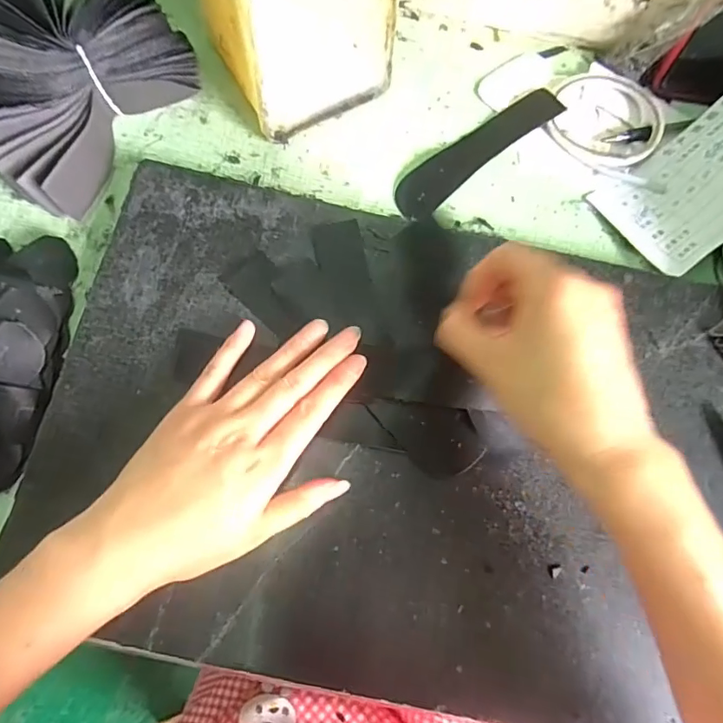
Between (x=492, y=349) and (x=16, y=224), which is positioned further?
(x=16, y=224)

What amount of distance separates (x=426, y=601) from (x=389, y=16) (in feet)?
1.270

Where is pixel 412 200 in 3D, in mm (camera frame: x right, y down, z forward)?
(39, -125, 379)

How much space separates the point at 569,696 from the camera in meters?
0.281

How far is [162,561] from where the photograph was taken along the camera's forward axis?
0.799 ft

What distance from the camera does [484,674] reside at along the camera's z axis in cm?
28.1

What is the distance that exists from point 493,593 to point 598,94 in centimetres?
39.9

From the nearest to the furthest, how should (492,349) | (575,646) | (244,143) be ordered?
(492,349) < (575,646) < (244,143)

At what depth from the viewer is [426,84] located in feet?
1.327

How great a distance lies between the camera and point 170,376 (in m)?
0.309

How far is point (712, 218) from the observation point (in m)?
0.361

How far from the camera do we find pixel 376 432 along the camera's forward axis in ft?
1.003

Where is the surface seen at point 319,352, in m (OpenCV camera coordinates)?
(-0.026, -0.006, 0.303)

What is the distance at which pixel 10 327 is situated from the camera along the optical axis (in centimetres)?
30.4

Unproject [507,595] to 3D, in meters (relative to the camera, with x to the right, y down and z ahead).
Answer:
(0.087, 0.140, 0.292)

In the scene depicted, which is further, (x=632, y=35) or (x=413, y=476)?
(x=632, y=35)

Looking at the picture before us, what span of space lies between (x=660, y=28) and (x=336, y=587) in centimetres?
47.4

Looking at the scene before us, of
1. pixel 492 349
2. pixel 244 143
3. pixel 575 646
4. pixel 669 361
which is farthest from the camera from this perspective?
pixel 244 143

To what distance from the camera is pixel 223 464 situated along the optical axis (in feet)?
0.860

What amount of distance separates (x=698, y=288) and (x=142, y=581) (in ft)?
1.299

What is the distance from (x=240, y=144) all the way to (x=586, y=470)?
1.100 ft

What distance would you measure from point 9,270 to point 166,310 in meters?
0.108

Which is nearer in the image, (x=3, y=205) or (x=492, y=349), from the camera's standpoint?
(x=492, y=349)
